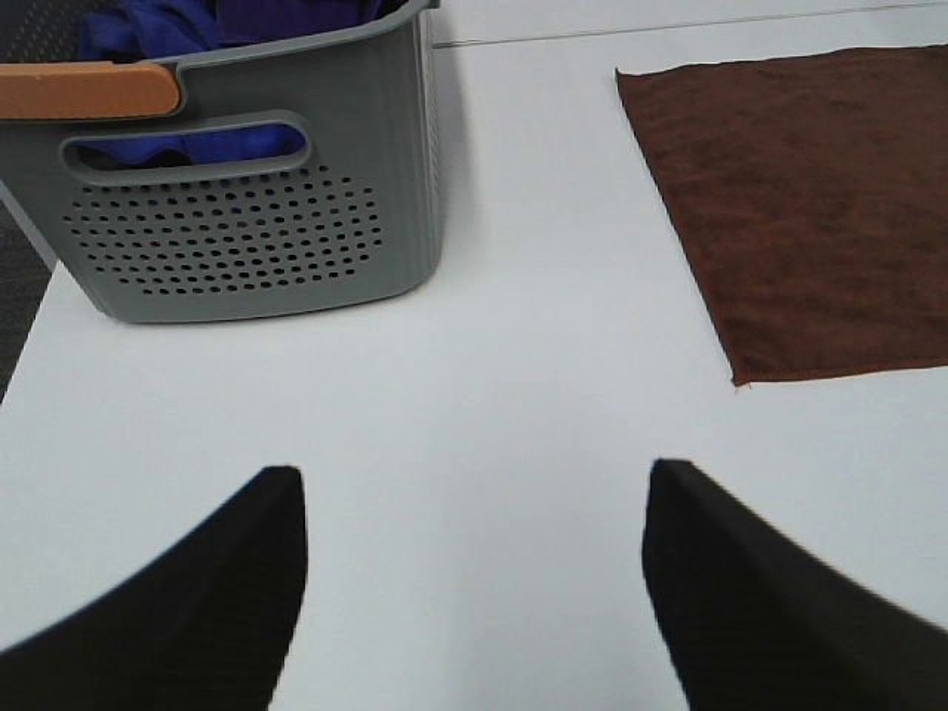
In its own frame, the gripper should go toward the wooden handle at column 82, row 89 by 17.4 centimeters left and 5.2 centimeters up.
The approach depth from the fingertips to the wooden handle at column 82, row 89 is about 25.5 centimeters.
